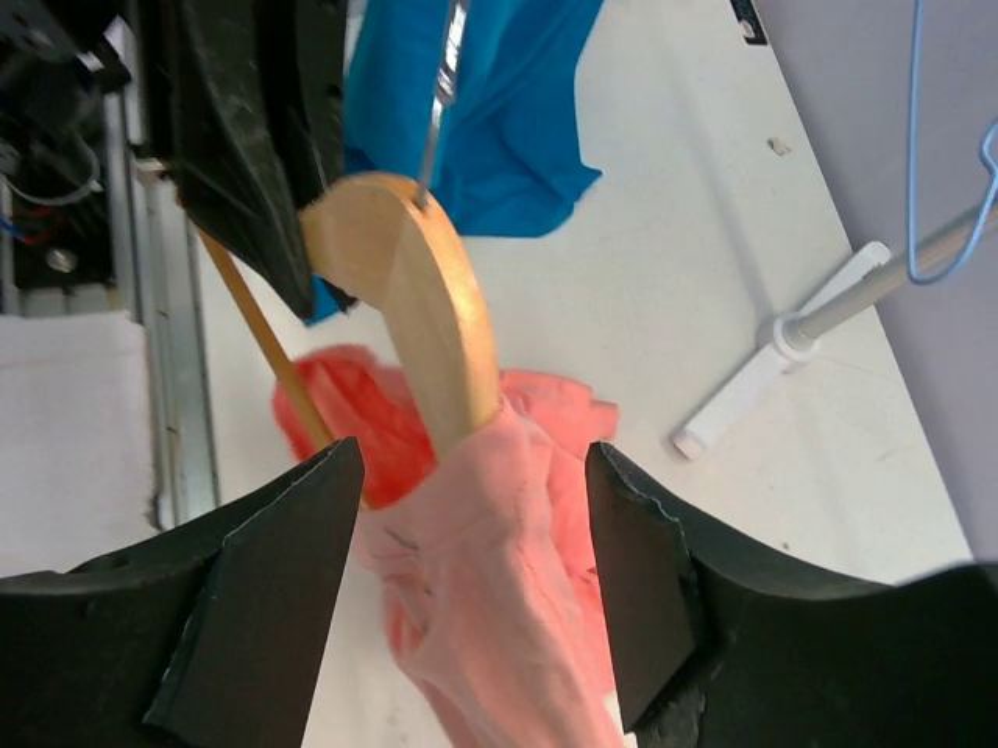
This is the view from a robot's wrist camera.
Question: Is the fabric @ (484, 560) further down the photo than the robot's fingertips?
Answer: Yes

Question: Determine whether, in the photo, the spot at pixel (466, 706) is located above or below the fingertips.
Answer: Below

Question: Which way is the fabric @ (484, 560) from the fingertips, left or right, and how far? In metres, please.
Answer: Right by 0.002 meters

